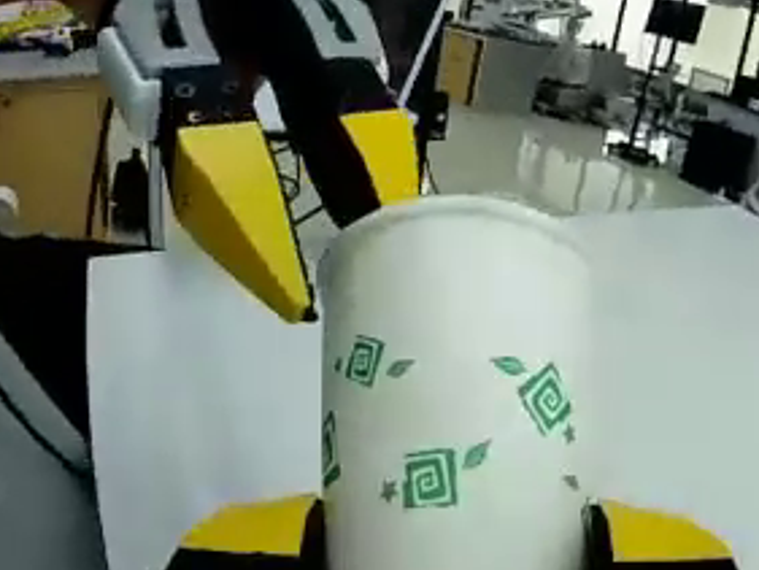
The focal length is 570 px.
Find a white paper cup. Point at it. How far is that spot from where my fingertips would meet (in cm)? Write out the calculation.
Where the fingertips would meet: pixel (500, 461), depth ~ 12.8 cm
White paper cup: pixel (452, 411), depth ~ 9.5 cm
Ahead = object depth - fingertip depth = 9.5 - 12.8 = -3.3 cm
Right of the fingertips ~ -1.1 cm
Down from the fingertips ~ -2.4 cm
Distance = sqrt(ahead**2 + right**2 + down**2) = sqrt((-3.3)**2 + (-1.1)**2 + (-2.4)**2) = 4.2 cm
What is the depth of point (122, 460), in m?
0.30
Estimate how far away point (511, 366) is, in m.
0.10
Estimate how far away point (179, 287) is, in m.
0.49
